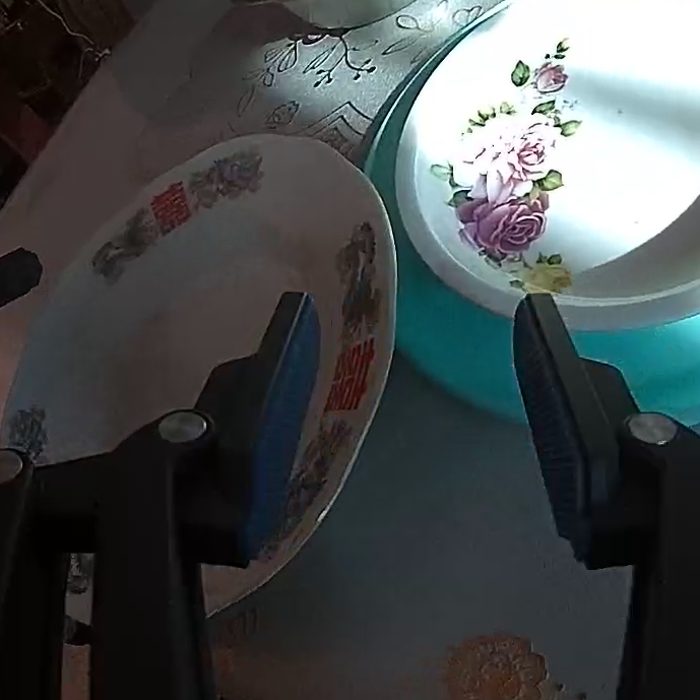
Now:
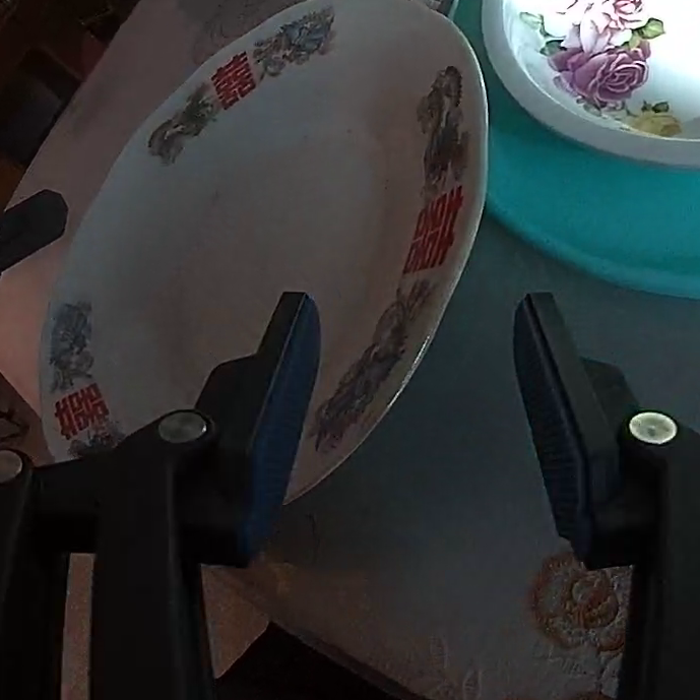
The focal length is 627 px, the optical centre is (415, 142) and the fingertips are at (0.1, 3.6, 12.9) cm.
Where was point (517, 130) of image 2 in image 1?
[424, 285]
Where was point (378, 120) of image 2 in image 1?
[302, 261]
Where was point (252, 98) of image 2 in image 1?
[188, 226]
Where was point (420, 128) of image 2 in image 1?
[338, 277]
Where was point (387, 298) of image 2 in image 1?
[311, 431]
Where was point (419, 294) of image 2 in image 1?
[337, 432]
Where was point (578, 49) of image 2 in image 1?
[483, 199]
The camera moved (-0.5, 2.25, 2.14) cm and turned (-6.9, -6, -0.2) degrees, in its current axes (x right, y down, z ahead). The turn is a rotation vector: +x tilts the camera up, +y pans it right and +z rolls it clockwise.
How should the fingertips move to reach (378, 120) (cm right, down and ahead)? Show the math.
Same point in image 1: (302, 261)
Lens distortion: small
With the camera's turn undone = (302, 261) rotated by (6.9, 6, 0.2) degrees = (370, 183)
Shift in y = 183 - 120 = 63 px
Pixels from centre = 183 - 142 = 41 px
Depth = (focal length * move down - pixels from centre * move ahead) / shift = (627 * 2.25 - 41 * 2.14) / 63 = (1410.75 - 87.74) / 63 = 1323.01 / 63 = 21.0 cm
Right of the camera = (x - centre x) * depth / focal length = (378 - 415) * 21.0 / 627 = -1.2 cm
Down from the camera = (y - centre y) * depth / focal length = (120 - 142) * 21.0 / 627 = -0.7 cm
From the fingertips = (right, down, depth) - fingertips = (-1.2, -0.7, 21.0) - (0.1, 3.6, 12.9) = (-1.3, -4.3, 8.1) cm
Is that point where the fingertips would close? no
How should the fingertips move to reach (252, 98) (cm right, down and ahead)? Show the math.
Same point in image 1: (188, 226)
Lens distortion: too large to triangulate
Estimated depth ~ 25.0 cm
Right of the camera ~ -6.7 cm
Down from the camera ~ -1.8 cm
From the fingertips = (right, down, depth) - fingertips = (-6.7, -1.8, 25.0) - (0.1, 3.6, 12.9) = (-6.8, -5.4, 12.1) cm
Is that point where the fingertips would close? no
